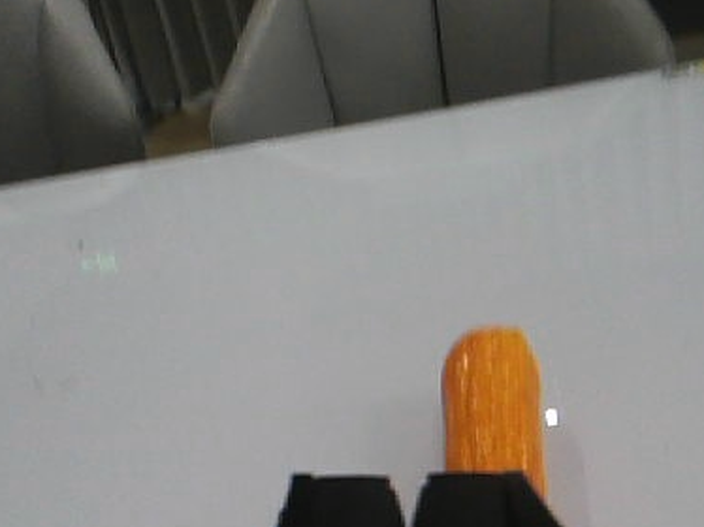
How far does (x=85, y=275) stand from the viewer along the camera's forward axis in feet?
2.281

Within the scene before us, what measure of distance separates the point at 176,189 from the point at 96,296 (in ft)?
0.658

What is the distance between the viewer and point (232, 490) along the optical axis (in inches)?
16.80

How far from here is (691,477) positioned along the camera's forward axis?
0.371 metres

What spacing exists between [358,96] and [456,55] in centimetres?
11.7

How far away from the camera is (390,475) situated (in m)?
0.413

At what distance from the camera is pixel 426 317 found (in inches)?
21.14

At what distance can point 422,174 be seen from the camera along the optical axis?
754mm

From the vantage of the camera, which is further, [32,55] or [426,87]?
[32,55]

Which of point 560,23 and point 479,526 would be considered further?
point 560,23

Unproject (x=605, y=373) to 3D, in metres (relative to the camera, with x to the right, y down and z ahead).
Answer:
(0.124, 0.054, 0.449)

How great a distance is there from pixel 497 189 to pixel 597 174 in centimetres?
7.4

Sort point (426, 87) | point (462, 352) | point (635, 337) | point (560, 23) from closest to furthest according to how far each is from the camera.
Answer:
point (462, 352), point (635, 337), point (560, 23), point (426, 87)

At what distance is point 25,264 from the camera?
0.743 metres

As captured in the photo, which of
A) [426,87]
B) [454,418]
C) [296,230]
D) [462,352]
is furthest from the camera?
[426,87]

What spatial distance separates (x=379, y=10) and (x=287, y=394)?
0.638m

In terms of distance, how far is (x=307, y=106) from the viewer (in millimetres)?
1017

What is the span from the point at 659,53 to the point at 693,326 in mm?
505

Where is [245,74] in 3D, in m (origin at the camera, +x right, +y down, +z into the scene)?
(-0.111, -0.198, 0.988)

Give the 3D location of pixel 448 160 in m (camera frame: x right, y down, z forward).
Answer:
(0.081, -0.085, 0.768)

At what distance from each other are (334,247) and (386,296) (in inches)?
3.80

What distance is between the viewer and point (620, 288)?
1.707ft

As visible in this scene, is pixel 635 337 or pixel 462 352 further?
pixel 635 337
